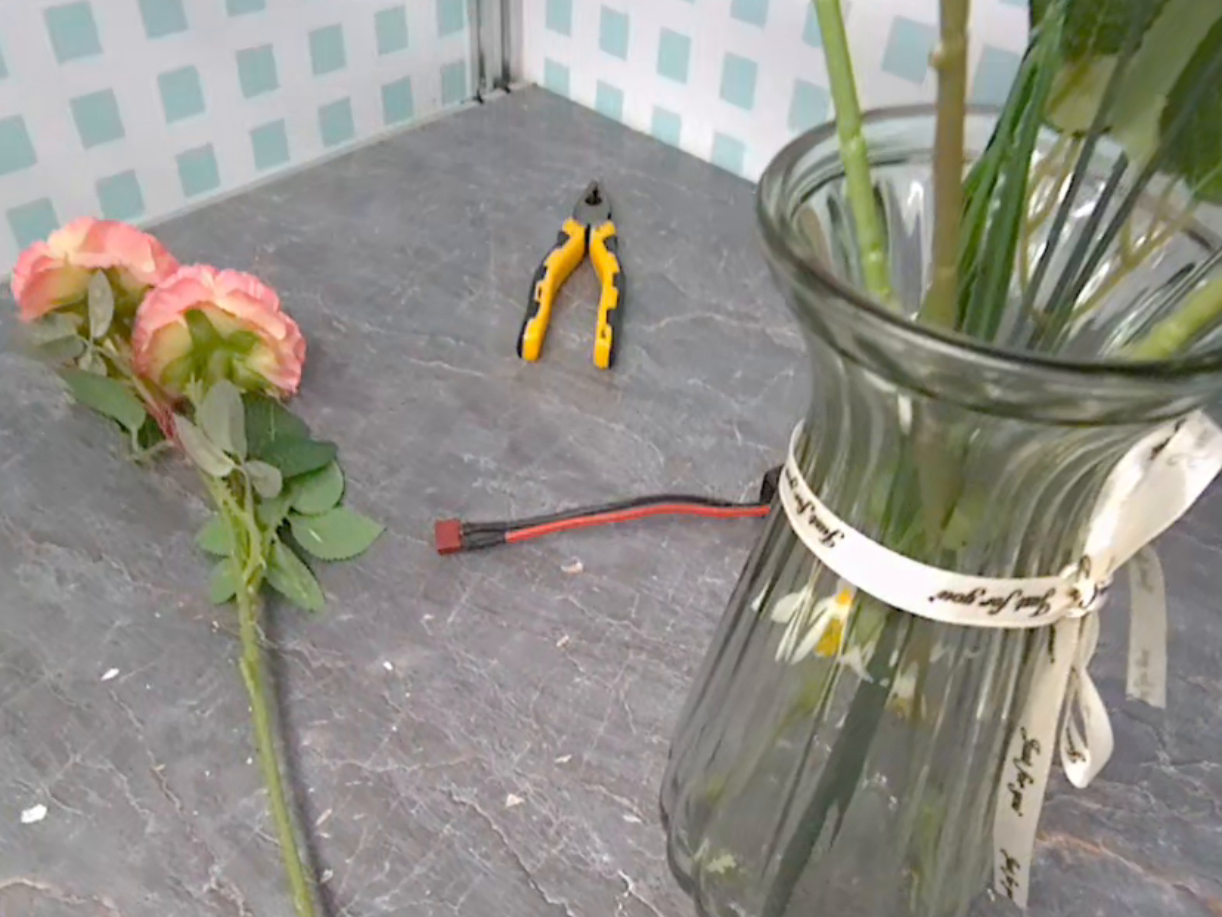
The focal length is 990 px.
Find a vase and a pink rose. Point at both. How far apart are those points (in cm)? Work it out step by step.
Vase: at (855, 706), depth ≈ 24.4 cm
Pink rose: at (216, 330), depth ≈ 47.5 cm
Gap across the image ≈ 27.9 cm
Depth gap = 47.5 - 24.4 = 23.1 cm
Total distance = √(gap across the image² + depth gap²) = √(27.9² + 23.1²) = 36.2 cm
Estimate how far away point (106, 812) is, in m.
0.350
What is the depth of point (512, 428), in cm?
50.0
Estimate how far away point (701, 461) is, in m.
0.485
